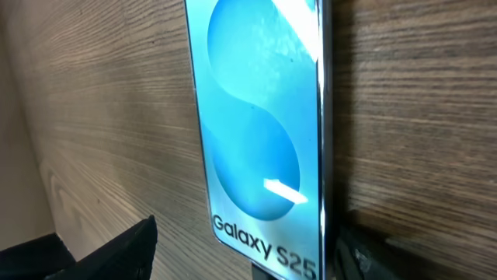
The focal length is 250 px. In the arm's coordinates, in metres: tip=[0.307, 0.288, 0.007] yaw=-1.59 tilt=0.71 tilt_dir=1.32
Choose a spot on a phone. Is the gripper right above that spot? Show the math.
Phone: at (258, 55)
Going straight down, the gripper lands at: (268, 214)
Gap right in the picture ≈ -0.007 m
Gap up in the picture ≈ 0.064 m
Picture right, in the arm's axes = (cos(yaw), sin(yaw)) = (cos(-1.59), sin(-1.59)) = (-0.019, -1.000)
Picture up, in the arm's axes = (-sin(yaw), cos(yaw)) = (1.000, -0.019)
Move = gap right · picture right + gap up · picture up = -0.007 · (-0.019, -1.000) + 0.064 · (1.000, -0.019) = (0.064, 0.006) m
Goal = tip + move = (0.307, 0.288) + (0.064, 0.006) = (0.371, 0.294) m
Length of the move = √(0.064² + 0.006²) = 0.064 m
Lined up (within 0.02 m)? 0.064 ≥ 0.02, so no
